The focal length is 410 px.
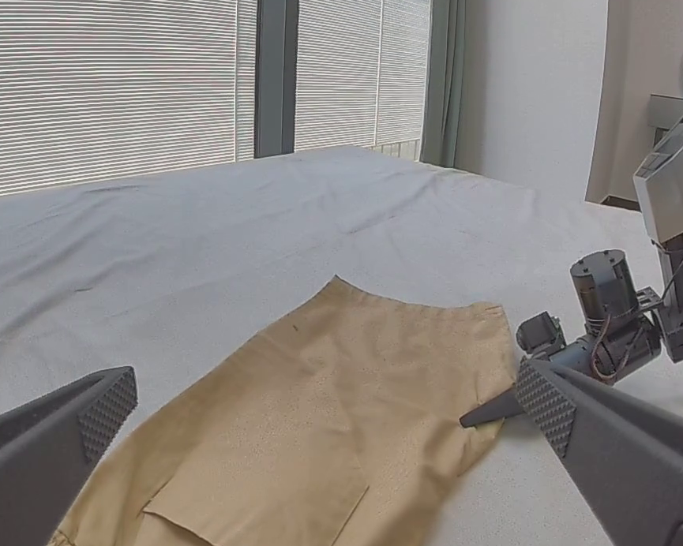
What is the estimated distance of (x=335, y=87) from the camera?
1.67 m

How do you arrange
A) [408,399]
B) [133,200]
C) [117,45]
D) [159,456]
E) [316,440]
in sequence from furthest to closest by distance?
1. [117,45]
2. [133,200]
3. [408,399]
4. [316,440]
5. [159,456]

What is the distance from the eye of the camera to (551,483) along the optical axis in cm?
32.9

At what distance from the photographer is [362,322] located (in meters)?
0.53

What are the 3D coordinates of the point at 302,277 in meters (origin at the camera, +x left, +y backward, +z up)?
(0.060, -0.636, -0.007)

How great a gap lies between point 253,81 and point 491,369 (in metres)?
1.40

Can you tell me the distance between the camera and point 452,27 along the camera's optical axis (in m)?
1.79

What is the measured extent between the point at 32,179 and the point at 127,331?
2.847 ft

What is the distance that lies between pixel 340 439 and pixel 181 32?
1343mm

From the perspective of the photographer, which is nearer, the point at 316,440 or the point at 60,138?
the point at 316,440

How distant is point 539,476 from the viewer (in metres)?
0.34

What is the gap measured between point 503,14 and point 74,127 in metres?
1.99

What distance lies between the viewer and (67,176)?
3.448ft

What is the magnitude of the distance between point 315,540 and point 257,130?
151.2 centimetres

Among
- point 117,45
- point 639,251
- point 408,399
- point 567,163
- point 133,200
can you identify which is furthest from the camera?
point 567,163

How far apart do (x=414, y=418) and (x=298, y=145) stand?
4.784 feet

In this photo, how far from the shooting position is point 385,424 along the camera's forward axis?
14.11 inches

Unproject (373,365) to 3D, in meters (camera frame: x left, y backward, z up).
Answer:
(-0.034, -0.446, -0.100)

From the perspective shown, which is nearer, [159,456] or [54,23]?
[159,456]

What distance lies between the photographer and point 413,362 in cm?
45.7

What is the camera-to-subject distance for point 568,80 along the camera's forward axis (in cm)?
167.9

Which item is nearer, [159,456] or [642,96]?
[159,456]

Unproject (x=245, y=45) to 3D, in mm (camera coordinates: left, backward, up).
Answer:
(365, -1349, 845)
